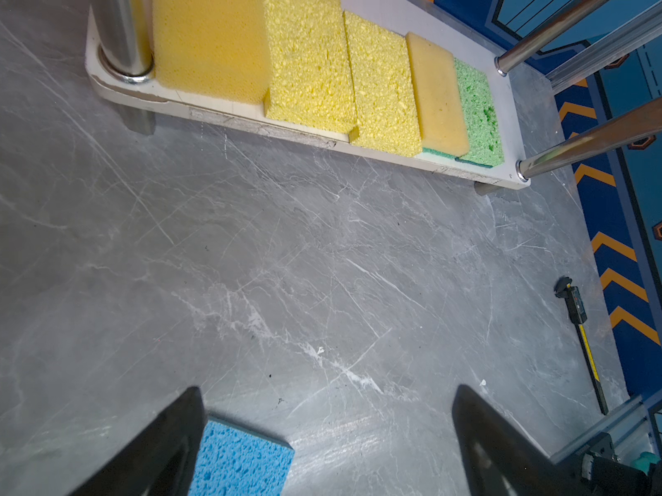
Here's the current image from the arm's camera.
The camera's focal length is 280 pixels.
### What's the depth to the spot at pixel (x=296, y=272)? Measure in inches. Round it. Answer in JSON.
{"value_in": 11}

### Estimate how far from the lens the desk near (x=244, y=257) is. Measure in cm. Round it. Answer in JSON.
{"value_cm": 25}

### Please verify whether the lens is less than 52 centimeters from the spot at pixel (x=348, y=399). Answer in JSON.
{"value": true}

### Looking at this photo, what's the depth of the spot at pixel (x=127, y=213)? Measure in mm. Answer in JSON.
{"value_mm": 211}

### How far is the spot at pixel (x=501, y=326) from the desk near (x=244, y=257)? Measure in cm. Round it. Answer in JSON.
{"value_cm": 38}

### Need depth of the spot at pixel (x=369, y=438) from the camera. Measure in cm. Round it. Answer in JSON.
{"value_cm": 28}

